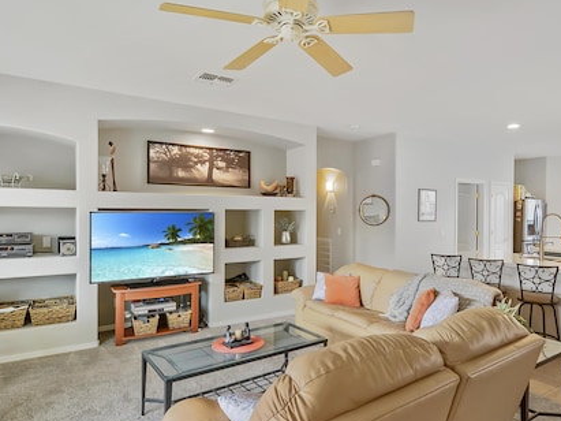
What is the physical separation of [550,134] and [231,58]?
550cm

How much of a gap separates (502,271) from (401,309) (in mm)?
1752

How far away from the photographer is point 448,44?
114 inches

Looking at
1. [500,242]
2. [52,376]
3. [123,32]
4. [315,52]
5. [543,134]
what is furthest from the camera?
[500,242]

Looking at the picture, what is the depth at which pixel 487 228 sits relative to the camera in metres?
7.31

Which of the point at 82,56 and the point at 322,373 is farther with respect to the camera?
the point at 82,56

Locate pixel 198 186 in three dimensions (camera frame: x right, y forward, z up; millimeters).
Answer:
(-1087, 5735, 325)

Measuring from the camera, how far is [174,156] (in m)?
5.61

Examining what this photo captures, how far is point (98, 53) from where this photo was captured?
3.53m

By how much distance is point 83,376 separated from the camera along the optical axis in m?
3.77

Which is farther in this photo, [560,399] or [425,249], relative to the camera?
[425,249]

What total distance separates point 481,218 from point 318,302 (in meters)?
4.62

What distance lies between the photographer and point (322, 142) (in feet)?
22.7

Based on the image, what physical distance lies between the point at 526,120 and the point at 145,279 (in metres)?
5.42

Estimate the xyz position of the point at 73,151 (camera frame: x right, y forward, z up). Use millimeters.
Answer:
(-2340, 5019, 679)

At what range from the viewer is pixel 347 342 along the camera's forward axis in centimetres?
134

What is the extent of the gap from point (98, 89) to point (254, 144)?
2.23 meters

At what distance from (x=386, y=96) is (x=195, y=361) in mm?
3255

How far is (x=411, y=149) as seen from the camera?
6.39 meters

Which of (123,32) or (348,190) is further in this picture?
(348,190)

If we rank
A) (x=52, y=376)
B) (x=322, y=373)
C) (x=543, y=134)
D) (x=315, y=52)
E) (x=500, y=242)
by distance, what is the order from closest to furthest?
1. (x=322, y=373)
2. (x=315, y=52)
3. (x=52, y=376)
4. (x=543, y=134)
5. (x=500, y=242)

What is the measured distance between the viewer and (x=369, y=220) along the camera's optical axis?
6732 mm

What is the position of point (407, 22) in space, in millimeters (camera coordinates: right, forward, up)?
(661, 2003, 969)
